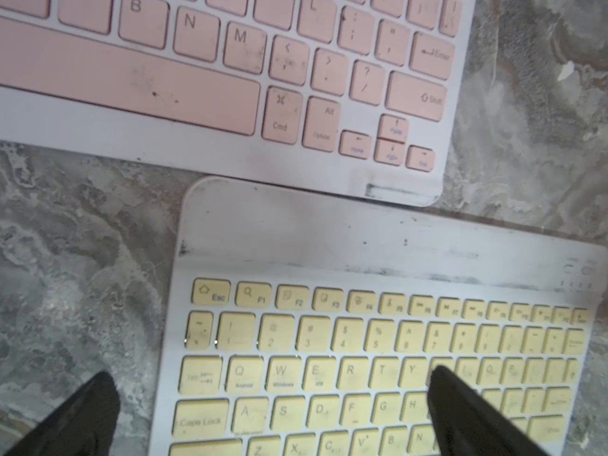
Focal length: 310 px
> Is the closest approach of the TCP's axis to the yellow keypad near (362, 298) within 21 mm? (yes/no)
No
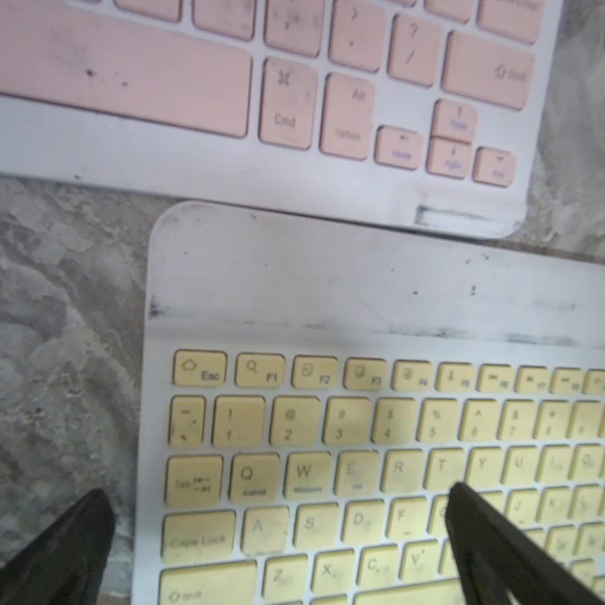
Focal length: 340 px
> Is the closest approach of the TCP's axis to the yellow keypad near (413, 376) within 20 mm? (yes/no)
No
